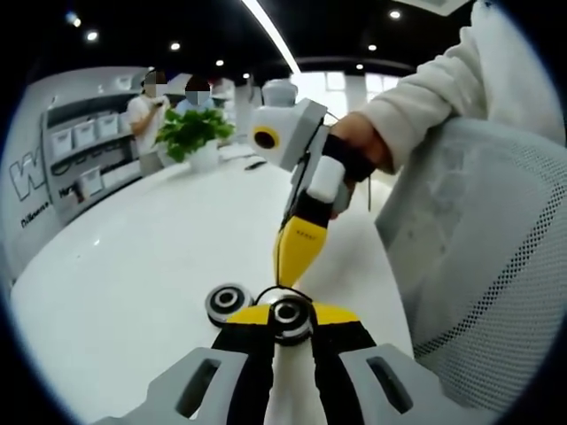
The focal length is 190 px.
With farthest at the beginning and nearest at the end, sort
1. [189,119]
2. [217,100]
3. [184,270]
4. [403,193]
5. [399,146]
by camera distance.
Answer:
1. [217,100]
2. [189,119]
3. [403,193]
4. [184,270]
5. [399,146]

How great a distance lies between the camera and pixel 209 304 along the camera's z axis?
14.1 cm

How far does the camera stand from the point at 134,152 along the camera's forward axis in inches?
75.24

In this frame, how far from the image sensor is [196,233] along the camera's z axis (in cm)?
28.4

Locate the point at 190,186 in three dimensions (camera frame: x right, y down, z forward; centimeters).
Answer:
(-31.5, -10.2, 54.9)

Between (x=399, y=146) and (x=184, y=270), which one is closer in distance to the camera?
(x=399, y=146)

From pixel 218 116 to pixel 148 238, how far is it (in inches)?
24.63

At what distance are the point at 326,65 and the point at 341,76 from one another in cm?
49.4

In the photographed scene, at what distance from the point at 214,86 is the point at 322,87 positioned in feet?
8.902

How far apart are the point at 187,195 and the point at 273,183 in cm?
24.5

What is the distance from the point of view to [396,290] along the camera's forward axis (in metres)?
0.155

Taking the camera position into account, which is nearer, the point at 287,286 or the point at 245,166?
the point at 287,286

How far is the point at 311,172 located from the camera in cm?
14.2

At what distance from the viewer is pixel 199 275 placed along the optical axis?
0.647ft

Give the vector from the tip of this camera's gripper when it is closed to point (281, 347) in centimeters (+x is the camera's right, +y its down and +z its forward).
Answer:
(-0.9, 4.2, 0.6)

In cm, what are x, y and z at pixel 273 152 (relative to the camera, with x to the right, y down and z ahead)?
(-1.6, -6.8, 18.9)

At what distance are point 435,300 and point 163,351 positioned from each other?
28.2 cm

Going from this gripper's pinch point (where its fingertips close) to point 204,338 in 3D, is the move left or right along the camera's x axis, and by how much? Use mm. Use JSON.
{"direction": "left", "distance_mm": 76}

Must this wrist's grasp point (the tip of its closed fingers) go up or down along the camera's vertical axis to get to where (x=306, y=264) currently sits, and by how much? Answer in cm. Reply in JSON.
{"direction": "up", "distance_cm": 2.6}

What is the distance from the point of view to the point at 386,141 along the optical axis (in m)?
0.177

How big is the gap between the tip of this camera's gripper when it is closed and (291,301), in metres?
0.023

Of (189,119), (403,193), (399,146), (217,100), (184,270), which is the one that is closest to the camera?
(399,146)

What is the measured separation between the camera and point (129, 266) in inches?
8.17

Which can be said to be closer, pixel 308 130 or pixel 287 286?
pixel 287 286

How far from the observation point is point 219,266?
8.32 inches

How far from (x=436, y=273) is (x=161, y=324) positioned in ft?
0.999

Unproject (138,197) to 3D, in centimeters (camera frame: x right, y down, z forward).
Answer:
(-56.2, -7.8, 54.3)
